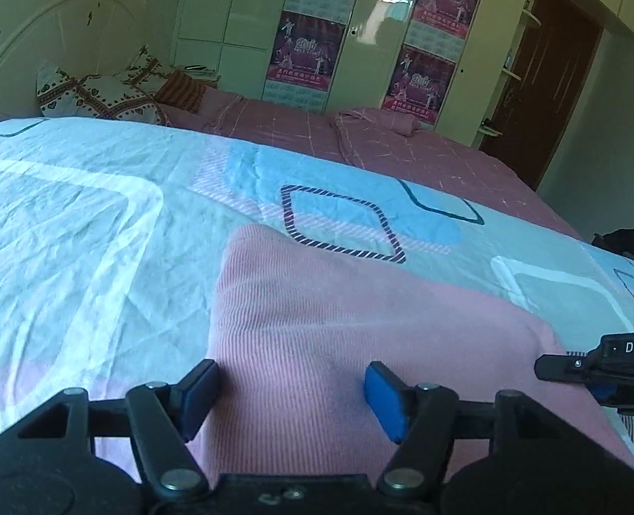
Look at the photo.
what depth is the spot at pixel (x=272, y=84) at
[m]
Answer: Roughly 2.107 m from the viewpoint.
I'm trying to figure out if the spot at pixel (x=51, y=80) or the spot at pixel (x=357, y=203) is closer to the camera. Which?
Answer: The spot at pixel (x=357, y=203), I think.
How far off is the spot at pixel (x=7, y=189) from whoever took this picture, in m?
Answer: I'd say 0.222 m.
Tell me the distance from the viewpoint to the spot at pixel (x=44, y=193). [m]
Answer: Somewhere near 0.234 m.
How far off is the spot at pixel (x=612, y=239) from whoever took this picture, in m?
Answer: It's roughly 1.934 m from the lens.
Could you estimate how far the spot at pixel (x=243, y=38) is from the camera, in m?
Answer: I'd estimate 1.925 m.
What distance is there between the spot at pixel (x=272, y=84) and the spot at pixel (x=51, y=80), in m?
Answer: Approximately 1.569 m.
